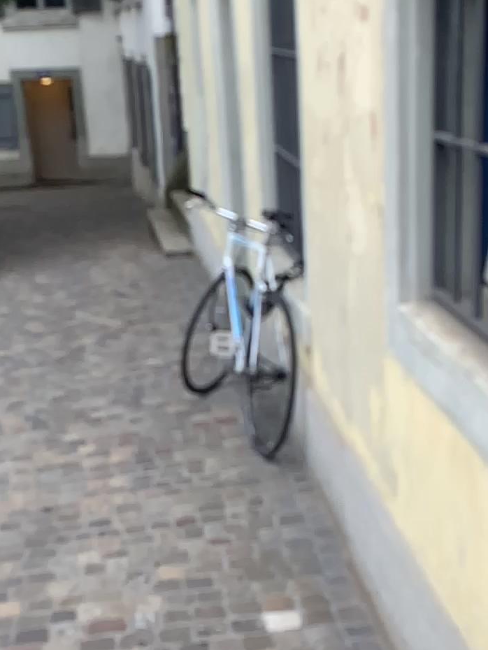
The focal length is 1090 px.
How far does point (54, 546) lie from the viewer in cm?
375

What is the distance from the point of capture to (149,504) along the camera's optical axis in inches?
159

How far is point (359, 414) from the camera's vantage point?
11.2 feet

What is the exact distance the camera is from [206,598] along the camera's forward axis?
3263 millimetres

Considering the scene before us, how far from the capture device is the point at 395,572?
111 inches

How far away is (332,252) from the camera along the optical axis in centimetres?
376

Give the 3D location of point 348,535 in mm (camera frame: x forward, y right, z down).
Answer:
(3548, 341, 687)

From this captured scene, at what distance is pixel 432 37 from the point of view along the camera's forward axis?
7.65 feet

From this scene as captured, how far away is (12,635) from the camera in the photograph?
3132 millimetres

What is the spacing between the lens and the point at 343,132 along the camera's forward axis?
3.59 m
